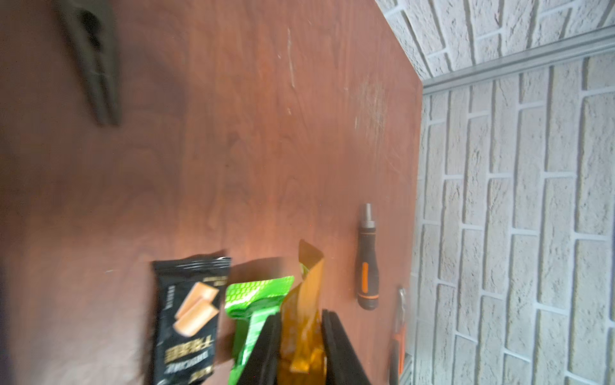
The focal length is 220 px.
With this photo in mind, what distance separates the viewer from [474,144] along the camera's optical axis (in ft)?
1.844

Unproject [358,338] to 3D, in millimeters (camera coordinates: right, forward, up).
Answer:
(91, 355, -220)

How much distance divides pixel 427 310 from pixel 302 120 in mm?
650

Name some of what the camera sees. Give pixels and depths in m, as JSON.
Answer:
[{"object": "orange packet", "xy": [308, 283], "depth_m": 0.093}]

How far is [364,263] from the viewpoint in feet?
1.119

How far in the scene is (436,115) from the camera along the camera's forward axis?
0.616 meters

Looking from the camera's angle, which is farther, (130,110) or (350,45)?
(350,45)

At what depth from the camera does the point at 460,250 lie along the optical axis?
22.64 inches

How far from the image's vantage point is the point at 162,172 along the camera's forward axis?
0.144 metres

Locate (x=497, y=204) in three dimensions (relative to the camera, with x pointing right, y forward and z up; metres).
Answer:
(0.479, 0.531, -0.020)

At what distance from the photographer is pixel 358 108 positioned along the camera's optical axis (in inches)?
13.19

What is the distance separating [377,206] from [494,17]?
0.388 metres

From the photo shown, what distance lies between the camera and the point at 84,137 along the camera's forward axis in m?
0.116

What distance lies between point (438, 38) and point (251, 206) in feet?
1.687

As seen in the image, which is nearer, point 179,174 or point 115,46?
point 115,46

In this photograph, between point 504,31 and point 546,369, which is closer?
point 504,31

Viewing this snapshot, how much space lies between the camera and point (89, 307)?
119mm

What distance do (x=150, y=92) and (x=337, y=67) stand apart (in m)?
0.232
